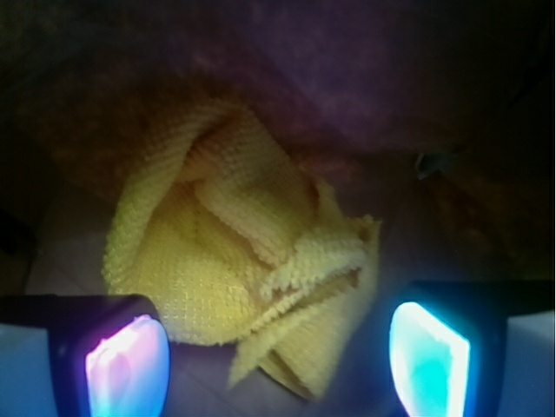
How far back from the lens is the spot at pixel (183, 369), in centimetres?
8.9cm
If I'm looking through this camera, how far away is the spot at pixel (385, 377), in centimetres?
9.1cm
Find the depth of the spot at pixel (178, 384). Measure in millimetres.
87mm
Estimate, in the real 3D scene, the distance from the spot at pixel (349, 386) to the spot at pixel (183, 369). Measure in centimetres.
5.4cm
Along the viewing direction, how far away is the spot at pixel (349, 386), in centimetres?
9.0cm
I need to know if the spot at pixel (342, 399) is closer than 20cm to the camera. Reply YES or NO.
YES
